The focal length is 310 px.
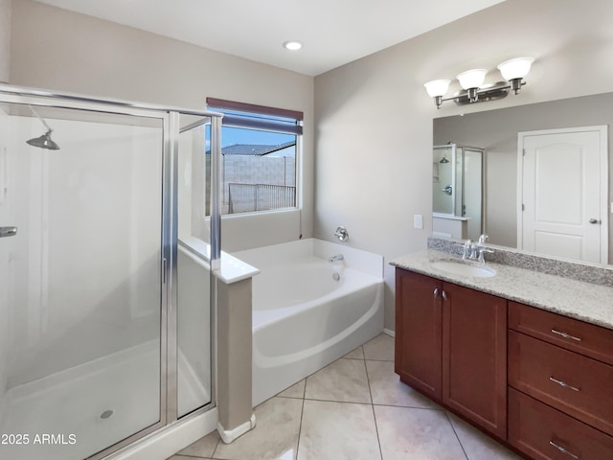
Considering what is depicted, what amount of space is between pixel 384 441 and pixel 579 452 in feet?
2.76

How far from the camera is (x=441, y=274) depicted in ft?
5.86

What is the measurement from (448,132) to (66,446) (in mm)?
2971

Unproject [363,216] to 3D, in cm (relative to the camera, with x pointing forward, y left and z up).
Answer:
(297, -54, 13)

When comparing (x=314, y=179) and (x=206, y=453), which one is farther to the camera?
(x=314, y=179)

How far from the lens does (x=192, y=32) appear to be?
2.38 metres

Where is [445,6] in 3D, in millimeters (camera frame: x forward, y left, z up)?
(2010, -900, 1444)

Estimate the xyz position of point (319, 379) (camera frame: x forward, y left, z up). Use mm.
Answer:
(2225, -92, -1065)

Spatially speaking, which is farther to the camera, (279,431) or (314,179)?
(314,179)

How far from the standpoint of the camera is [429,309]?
1.86 metres

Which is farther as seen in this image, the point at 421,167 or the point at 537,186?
the point at 421,167

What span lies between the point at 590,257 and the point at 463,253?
68 centimetres

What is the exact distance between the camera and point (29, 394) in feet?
6.27

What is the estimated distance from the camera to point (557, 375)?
1349 millimetres

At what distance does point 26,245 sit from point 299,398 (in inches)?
78.3

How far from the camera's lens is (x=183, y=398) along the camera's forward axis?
5.63ft

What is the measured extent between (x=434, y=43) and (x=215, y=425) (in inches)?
116

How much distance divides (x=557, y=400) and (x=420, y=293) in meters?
0.76

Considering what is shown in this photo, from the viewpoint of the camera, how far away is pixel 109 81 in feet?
7.39

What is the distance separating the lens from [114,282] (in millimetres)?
2309

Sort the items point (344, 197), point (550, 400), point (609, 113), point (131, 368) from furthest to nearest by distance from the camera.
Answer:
point (344, 197)
point (131, 368)
point (609, 113)
point (550, 400)

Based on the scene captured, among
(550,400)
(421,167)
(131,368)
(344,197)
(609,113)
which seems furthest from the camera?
(344,197)

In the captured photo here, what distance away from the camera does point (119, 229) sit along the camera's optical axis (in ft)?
7.57
